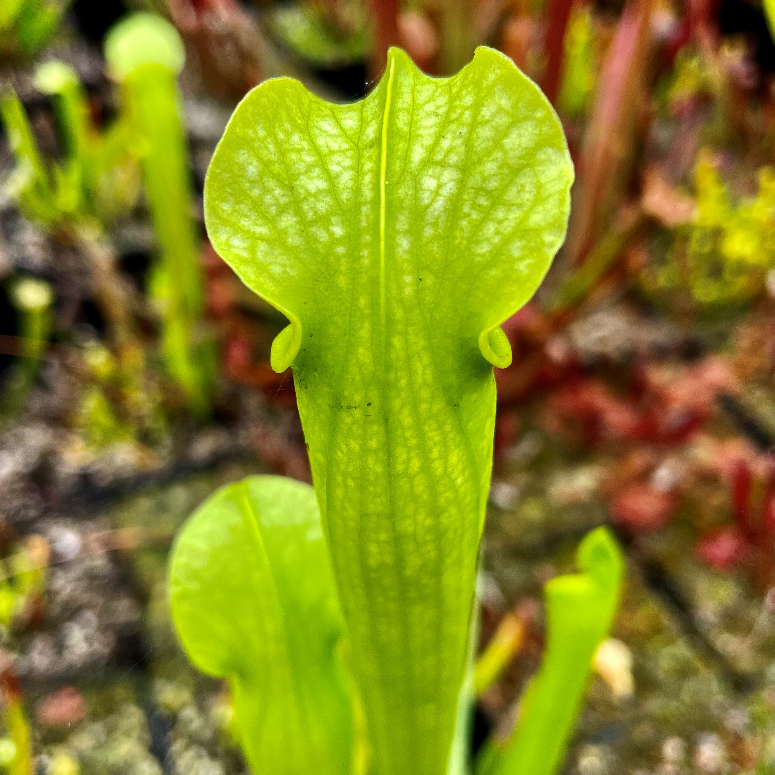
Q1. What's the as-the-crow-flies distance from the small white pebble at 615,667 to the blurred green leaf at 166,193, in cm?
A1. Somewhere around 21.9 cm.

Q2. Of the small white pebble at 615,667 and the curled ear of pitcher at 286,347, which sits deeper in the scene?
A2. The small white pebble is the more distant one.

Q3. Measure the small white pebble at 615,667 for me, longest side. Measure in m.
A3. It measures roughly 0.020 m.

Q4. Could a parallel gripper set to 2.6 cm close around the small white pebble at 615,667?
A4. yep

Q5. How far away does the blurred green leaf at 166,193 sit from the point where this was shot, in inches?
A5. Looks like 13.6 in.

